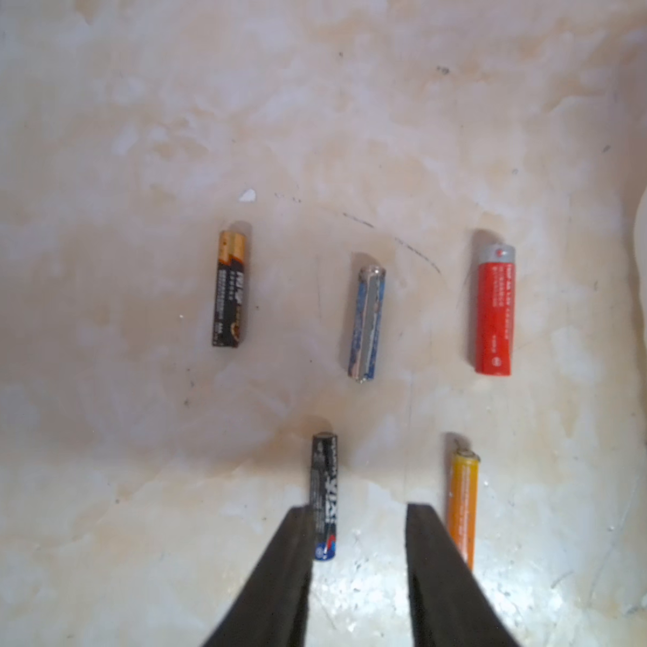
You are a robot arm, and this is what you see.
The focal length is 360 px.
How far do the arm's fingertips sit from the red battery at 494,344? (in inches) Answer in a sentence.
Distance is 3.1in.
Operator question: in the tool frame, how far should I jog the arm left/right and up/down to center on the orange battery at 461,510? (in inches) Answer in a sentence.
Shift 1.6in right and 1.3in down.
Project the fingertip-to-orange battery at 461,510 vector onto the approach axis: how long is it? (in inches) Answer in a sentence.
I'd say 1.1in.
